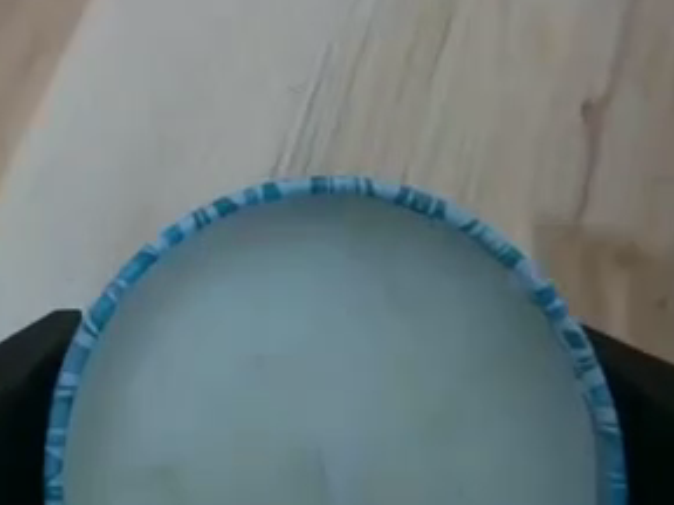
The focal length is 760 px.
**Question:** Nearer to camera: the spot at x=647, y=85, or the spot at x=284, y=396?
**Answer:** The spot at x=284, y=396.

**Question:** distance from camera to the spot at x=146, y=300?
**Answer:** 0.095 metres.

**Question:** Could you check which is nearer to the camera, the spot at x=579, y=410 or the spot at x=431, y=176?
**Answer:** The spot at x=579, y=410.

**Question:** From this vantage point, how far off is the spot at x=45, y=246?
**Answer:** 0.131 metres.

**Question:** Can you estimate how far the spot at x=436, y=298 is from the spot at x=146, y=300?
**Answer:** 0.038 metres.

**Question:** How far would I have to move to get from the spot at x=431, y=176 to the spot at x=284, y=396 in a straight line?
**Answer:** 0.064 metres.

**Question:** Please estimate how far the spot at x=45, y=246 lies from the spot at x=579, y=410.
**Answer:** 0.091 metres.

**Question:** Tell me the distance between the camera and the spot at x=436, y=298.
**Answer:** 0.101 metres.

